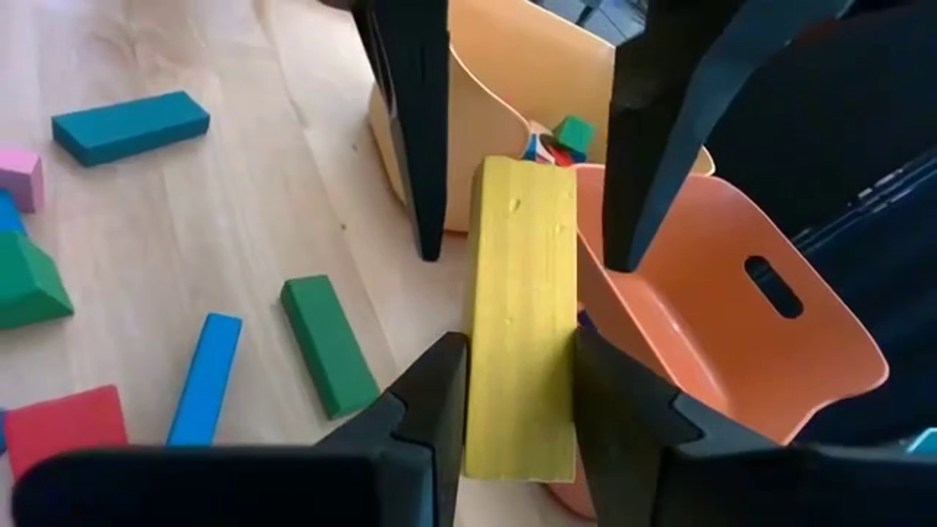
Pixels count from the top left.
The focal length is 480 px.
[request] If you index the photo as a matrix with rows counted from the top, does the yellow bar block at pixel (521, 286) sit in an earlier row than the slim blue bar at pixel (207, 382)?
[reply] yes
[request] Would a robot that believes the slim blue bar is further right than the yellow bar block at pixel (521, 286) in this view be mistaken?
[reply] yes
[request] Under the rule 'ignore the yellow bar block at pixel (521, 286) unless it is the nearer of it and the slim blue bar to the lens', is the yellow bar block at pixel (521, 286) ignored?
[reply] no
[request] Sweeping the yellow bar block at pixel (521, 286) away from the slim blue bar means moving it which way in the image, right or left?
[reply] right
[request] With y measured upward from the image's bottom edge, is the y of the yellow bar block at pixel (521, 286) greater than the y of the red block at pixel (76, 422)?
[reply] yes
